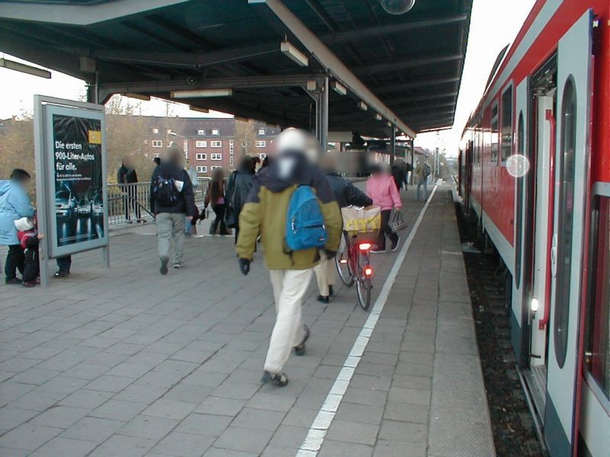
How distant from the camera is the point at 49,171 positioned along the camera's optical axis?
805 centimetres

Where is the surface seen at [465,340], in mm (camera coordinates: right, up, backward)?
(1573, -1102, -5973)

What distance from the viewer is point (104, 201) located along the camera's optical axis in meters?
9.34

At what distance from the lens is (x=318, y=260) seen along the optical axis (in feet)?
15.2

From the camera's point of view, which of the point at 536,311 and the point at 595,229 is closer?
the point at 595,229

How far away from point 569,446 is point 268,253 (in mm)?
2381

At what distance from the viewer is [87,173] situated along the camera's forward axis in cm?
888

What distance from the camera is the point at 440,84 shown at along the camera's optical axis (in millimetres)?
23531

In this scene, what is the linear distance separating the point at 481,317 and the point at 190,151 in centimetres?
1013

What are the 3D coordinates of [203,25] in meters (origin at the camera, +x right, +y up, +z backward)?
(-1.81, 3.65, -10.94)

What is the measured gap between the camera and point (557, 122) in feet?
11.8

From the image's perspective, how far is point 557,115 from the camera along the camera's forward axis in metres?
3.53

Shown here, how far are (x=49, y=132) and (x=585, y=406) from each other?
7240mm

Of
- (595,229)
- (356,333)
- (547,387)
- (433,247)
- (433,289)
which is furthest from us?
(433,247)

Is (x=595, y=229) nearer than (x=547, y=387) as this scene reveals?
Yes

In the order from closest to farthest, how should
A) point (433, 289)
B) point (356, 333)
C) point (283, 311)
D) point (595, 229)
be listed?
point (595, 229) → point (283, 311) → point (356, 333) → point (433, 289)

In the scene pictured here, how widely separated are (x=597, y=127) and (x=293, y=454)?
8.06 ft

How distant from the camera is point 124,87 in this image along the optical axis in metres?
14.0

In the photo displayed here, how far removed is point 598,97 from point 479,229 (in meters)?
12.7

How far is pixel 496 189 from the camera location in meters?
8.37

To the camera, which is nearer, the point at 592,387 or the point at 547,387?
the point at 592,387

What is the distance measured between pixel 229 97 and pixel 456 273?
10.9 metres

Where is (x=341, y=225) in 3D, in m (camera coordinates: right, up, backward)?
(0.28, 0.02, -4.74)
